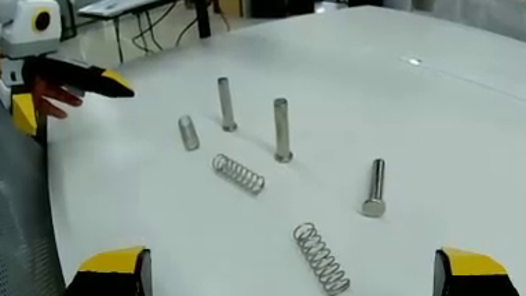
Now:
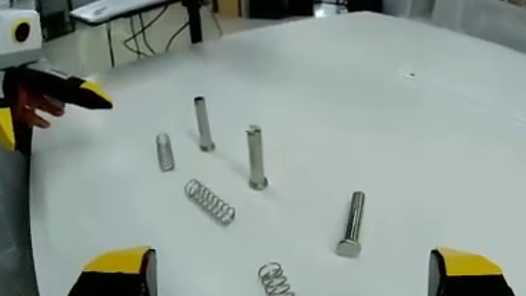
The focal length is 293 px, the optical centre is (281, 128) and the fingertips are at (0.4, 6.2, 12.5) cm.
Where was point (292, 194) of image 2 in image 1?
[316, 165]
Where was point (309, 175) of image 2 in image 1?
[330, 148]
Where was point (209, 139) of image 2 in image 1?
[232, 119]
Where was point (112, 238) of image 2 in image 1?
[136, 220]
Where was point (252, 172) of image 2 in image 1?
[278, 145]
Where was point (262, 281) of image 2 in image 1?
[297, 243]
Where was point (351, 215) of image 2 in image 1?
[374, 179]
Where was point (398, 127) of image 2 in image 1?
[409, 105]
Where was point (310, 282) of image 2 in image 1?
[340, 243]
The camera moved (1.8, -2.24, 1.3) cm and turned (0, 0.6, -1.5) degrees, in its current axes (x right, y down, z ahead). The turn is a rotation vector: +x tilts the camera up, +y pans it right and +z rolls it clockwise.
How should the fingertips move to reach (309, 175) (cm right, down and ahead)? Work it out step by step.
In image 1: (330, 148)
Lens distortion: small
Without the rotation = (330, 148) rotated by (0, -0.6, 1.5) degrees = (326, 149)
Parallax in y = 149 − 175 = -26 px
Pixels from centre = 149 − 128 = 21 px
Depth = (focal length × move down − pixels from centre × move ahead) / parallax = (293 × (-2.24) − 21 × 1.3) / (-26) = (-656.32 − 27.3) / (-26) = -683.62 / (-26) = 26.3 cm
Right of the camera = (x − centre x) × depth / focal length = (309 − 281) × 26.3 / 293 = 2.5 cm
Down from the camera = (y − centre y) × depth / focal length = (175 − 128) × 26.3 / 293 = 4.2 cm
From the fingertips = (right, down, depth) − fingertips = (2.5, 4.2, 26.3) − (0.4, 6.2, 12.5) = (2.1, -2.0, 13.8) cm
Between the fingers? no
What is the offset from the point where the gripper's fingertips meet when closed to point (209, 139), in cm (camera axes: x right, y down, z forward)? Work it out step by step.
In image 1: (232, 119)
Lens distortion: too large to triangulate
Estimated depth ≈ 29.8 cm
Right of the camera = (x − centre x) × depth / focal length = (209 − 281) × 29.8 / 293 = -7.3 cm
Down from the camera = (y − centre y) × depth / focal length = (139 − 128) × 29.8 / 293 = 1.1 cm
From the fingertips = (right, down, depth) − fingertips = (-7.3, 1.1, 29.8) − (0.4, 6.2, 12.5) = (-7.7, -5.1, 17.3) cm
Between the fingers? no
